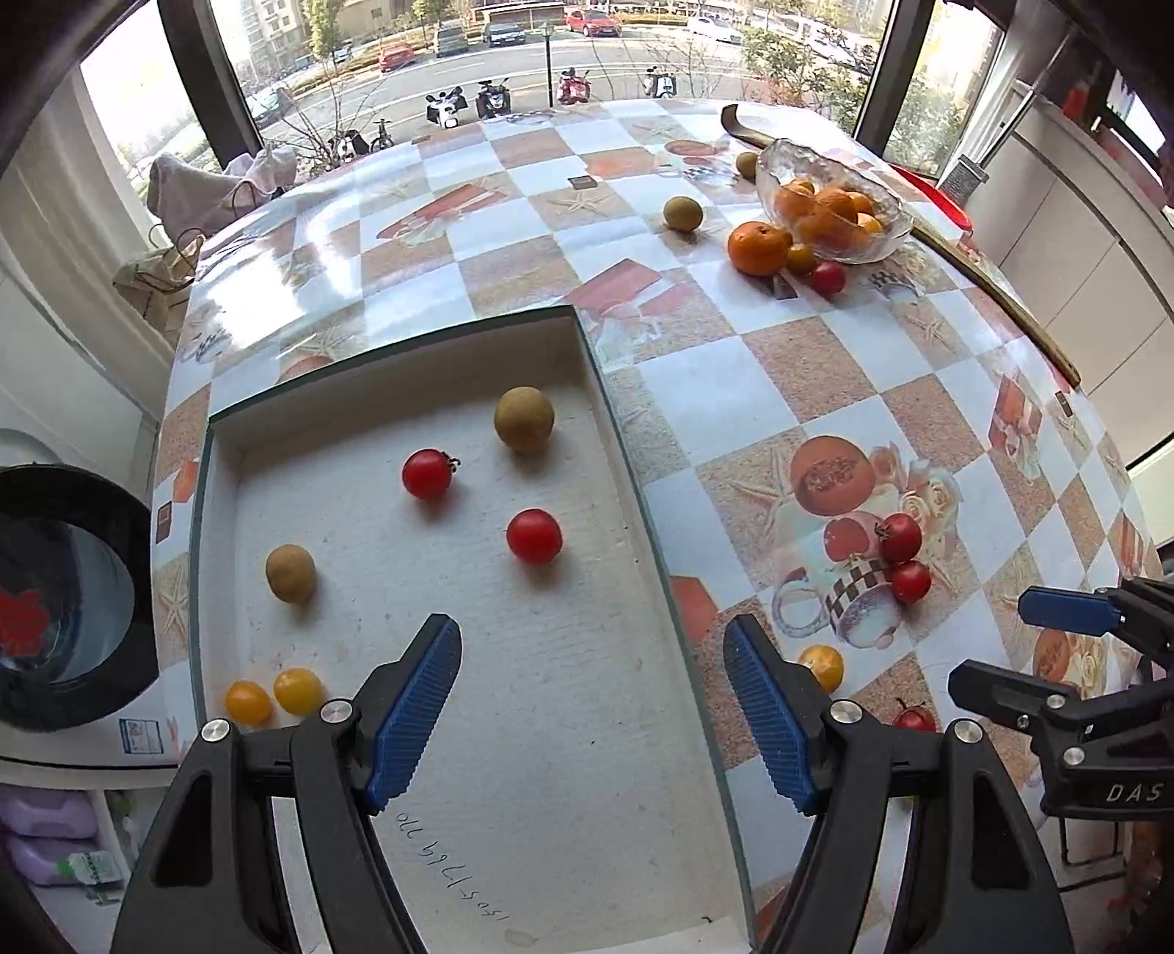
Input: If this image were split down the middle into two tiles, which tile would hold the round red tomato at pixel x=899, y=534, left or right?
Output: right
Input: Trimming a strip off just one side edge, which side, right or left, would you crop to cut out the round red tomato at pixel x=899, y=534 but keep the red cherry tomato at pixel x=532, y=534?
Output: right
